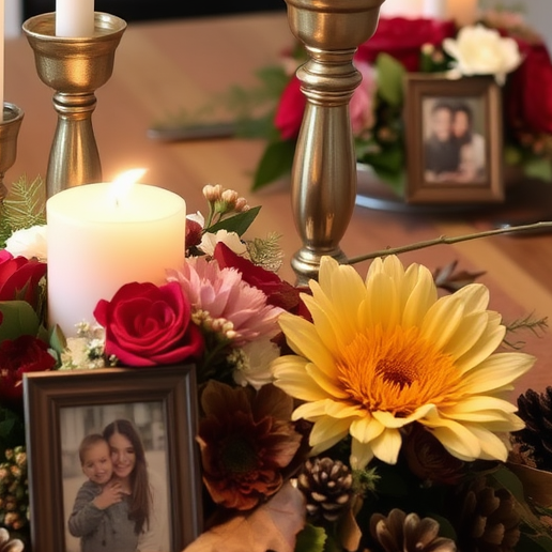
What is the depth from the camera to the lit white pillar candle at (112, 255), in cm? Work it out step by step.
Opposite edges: (70, 188), (70, 335)
Physical size across the view: about 7.5 cm
Size in the image = 335 - 188 = 147 px
Focal length: about 1690 px
Depth = focal length * physical size / size in the image = 1690 * 7.5 / 147 = 86.2 cm
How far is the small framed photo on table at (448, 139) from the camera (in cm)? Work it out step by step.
Opposite edges: (453, 78), (453, 203)
Physical size across the view: about 10.7 cm
Size in the image = 203 - 78 = 125 px
Depth = focal length * physical size / size in the image = 1690 * 10.7 / 125 = 144.7 cm
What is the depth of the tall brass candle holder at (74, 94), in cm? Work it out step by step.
Opposite edges: (53, 13), (77, 186)
Physical size across the view: about 9.6 cm
Size in the image = sqrt((77 - 53)^2 + (186 - 13)^2) = 175 px
Depth = focal length * physical size / size in the image = 1690 * 9.6 / 175 = 92.7 cm
